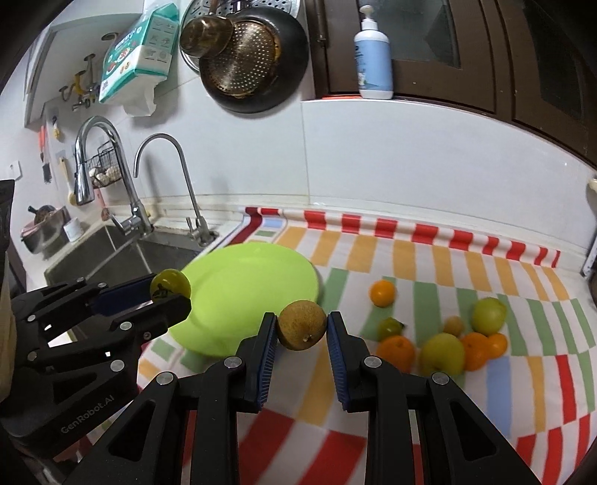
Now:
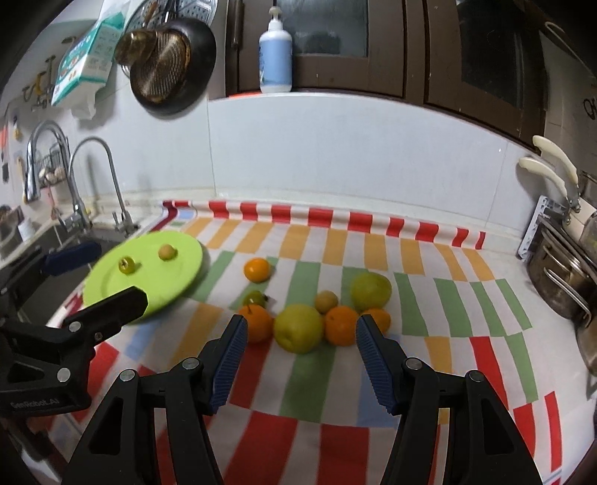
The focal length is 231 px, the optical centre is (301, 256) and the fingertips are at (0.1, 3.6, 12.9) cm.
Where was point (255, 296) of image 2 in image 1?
[392, 324]
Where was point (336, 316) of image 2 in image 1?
[473, 344]
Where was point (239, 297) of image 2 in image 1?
[369, 324]
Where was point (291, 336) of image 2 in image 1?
[442, 367]
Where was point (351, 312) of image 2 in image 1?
[483, 338]
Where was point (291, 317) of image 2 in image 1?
[442, 348]
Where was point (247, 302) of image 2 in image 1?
[385, 331]
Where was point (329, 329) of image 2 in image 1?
[468, 357]
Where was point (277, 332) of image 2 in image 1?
[424, 363]
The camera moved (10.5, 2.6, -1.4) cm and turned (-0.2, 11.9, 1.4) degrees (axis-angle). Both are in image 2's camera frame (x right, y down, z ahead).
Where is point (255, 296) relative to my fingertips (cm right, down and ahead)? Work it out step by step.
Match in image 1: (392, 324)
Lens distortion: too large to triangulate
Estimated depth: about 25.7 cm
Right of the camera = (x - centre x) * depth / focal length = (255 - 301) * 25.7 / 231 = -5.1 cm
Down from the camera = (y - centre y) * depth / focal length = (296 - 256) * 25.7 / 231 = 4.5 cm
Offset = (right, down, depth) - fingertips = (-5.1, 4.5, 25.7) - (0.1, 3.6, 12.9) = (-5.2, 0.9, 12.8) cm
Would closing now pinch that exact spot? no
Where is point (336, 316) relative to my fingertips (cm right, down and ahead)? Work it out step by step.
Match in image 1: (473, 344)
Lens distortion: too large to triangulate
Estimated depth: about 22.3 cm
Right of the camera: about 3.4 cm
Down from the camera: about 6.0 cm
Offset = (right, down, depth) - fingertips = (3.4, 6.0, 22.3) - (0.1, 3.6, 12.9) = (3.3, 2.4, 9.4) cm
Would closing now pinch that exact spot? no
